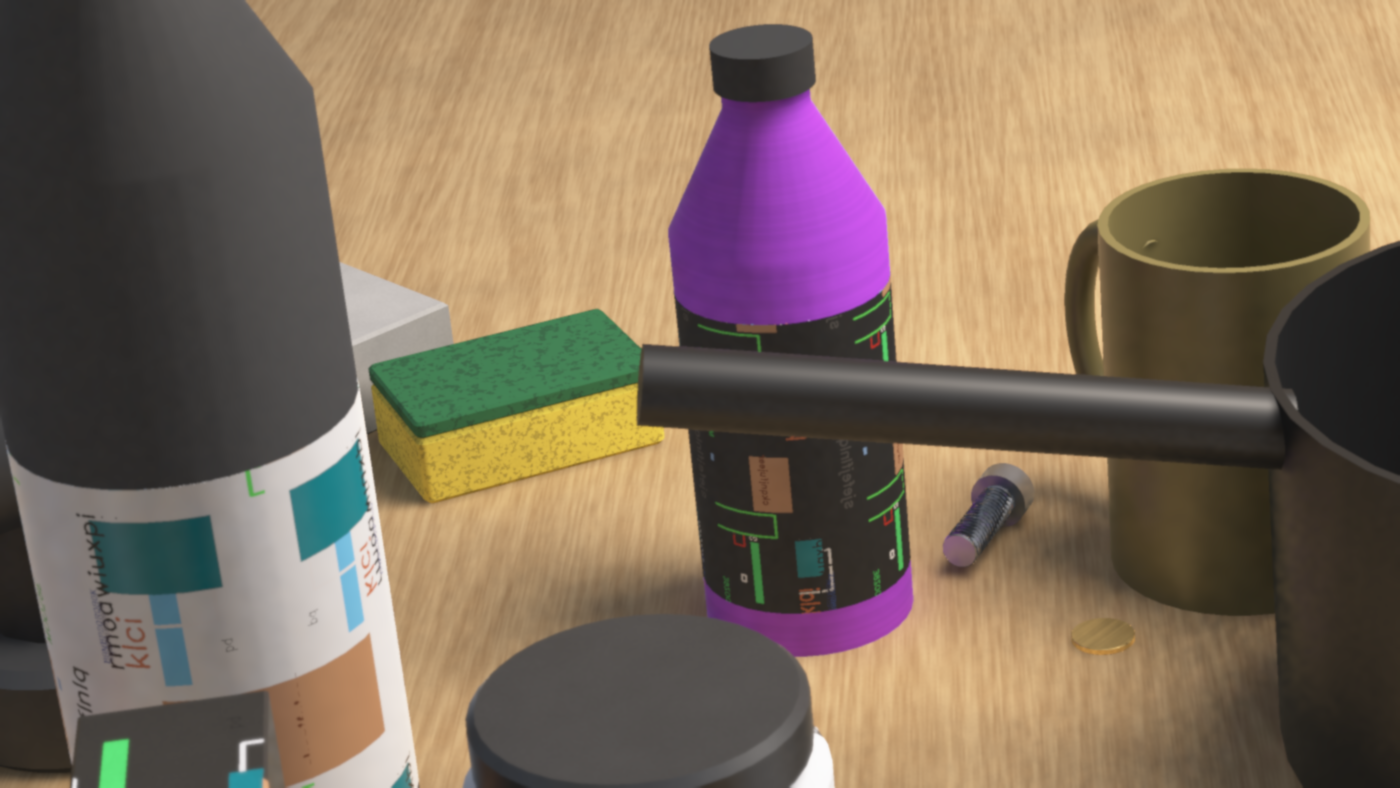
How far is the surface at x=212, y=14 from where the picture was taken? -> 73.1 cm
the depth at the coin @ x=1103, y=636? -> 94.8 cm
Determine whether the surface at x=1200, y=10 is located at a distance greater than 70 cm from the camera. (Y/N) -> Y
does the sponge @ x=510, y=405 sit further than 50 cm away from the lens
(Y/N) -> Y
